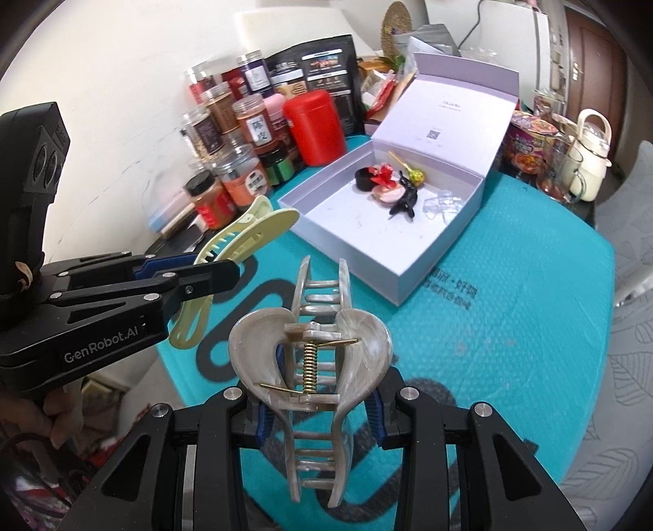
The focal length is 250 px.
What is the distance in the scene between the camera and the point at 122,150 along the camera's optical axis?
1.205 ft

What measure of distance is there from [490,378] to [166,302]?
280 millimetres

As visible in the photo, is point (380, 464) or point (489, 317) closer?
point (380, 464)

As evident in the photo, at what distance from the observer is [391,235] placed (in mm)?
337

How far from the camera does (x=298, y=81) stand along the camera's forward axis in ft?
1.42

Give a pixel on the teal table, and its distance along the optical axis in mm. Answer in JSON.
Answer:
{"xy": [510, 327], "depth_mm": 223}

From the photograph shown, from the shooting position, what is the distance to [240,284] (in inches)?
14.10

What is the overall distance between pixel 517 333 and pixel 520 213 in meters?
0.20

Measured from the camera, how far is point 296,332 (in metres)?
0.09

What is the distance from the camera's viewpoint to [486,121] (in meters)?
0.29

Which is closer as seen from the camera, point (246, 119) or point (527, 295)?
point (527, 295)

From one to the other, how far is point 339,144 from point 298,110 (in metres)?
0.12

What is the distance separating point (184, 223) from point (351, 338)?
55.8cm

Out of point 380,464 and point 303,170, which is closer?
point 380,464

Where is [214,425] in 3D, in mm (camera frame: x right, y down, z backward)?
(-31, 43, -60)

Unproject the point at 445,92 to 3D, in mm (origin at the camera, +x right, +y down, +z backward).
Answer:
(236, -352, -334)

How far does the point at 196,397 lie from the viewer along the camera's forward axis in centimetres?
26.5

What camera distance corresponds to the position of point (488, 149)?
0.28 metres
